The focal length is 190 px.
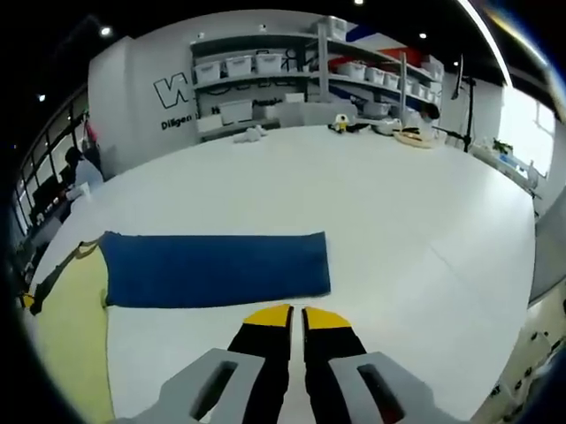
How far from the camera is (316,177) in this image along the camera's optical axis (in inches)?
15.25

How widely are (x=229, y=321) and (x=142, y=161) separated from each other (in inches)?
110.68

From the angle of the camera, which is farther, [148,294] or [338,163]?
[338,163]

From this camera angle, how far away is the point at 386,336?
0.418 feet

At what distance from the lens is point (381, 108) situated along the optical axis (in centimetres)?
224.7

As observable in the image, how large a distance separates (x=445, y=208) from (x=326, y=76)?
2.178 m

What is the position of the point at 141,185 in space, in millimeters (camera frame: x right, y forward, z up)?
(-503, 466, 119)

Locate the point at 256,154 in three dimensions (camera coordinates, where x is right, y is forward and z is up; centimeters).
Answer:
(-11.8, 56.5, 21.7)

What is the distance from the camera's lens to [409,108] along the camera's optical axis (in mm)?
2427

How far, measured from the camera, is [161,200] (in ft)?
1.165

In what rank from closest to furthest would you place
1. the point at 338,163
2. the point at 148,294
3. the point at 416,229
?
the point at 148,294, the point at 416,229, the point at 338,163

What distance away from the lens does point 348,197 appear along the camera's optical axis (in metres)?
0.317

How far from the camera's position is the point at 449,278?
0.528 ft

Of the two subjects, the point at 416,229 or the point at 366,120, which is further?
the point at 366,120

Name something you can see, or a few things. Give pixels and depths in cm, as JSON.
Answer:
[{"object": "shelves", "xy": [265, 77], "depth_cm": 155.2}]

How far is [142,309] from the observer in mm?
147

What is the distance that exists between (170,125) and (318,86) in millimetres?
2189

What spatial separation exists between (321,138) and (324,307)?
27.70 inches
